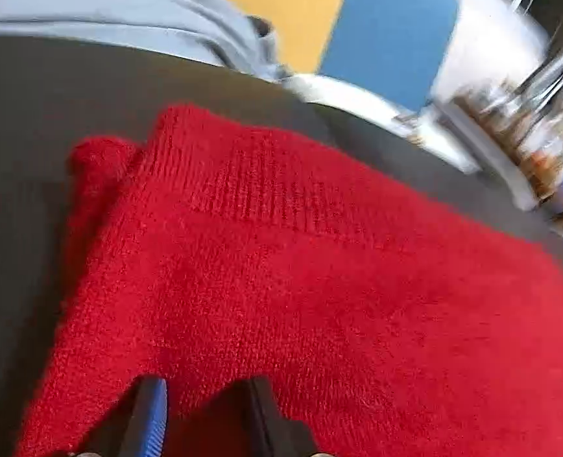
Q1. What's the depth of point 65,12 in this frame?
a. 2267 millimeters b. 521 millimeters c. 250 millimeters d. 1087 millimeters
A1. b

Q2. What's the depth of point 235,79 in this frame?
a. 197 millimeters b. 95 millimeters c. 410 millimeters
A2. c

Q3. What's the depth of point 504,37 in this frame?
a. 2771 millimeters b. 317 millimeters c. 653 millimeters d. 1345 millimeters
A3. d

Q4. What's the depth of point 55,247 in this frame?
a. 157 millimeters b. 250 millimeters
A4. a

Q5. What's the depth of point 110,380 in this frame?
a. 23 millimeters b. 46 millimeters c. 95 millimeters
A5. c

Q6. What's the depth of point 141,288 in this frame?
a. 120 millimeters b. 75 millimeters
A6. a

